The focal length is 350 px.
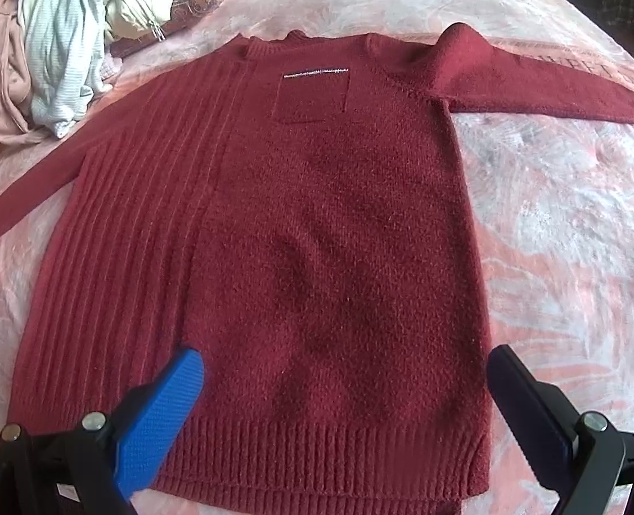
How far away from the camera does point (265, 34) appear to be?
20.68 inches

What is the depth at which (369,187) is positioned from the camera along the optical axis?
30.2 centimetres

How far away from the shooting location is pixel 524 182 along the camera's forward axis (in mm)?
284

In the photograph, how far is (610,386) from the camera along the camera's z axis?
0.605ft

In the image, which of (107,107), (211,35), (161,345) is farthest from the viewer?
(211,35)

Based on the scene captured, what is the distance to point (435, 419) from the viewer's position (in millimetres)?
203

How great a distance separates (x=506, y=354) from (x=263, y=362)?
0.631 ft

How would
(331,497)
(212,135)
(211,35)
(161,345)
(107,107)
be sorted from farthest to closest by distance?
(211,35)
(107,107)
(212,135)
(161,345)
(331,497)

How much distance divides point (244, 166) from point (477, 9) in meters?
0.56

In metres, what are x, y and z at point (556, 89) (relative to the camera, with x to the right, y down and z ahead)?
(0.317, -0.228, 0.342)

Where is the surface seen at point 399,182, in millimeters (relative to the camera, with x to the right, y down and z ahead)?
(73, -67, 298)

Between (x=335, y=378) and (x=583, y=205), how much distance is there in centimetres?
28.4

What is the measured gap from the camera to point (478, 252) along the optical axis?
0.825ft

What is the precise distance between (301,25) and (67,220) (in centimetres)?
49.6

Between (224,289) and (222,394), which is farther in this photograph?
(224,289)

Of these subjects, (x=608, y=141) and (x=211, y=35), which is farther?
(x=211, y=35)

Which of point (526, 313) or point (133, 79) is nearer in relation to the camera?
point (526, 313)

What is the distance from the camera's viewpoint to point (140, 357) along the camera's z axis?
10.23 inches

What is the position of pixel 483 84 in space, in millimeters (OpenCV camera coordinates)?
(201, -215, 352)

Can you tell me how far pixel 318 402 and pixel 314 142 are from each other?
0.25 m

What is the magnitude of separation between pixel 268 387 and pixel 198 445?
0.07 m

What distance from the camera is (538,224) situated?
262 mm

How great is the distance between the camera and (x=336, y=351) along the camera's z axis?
24.6cm
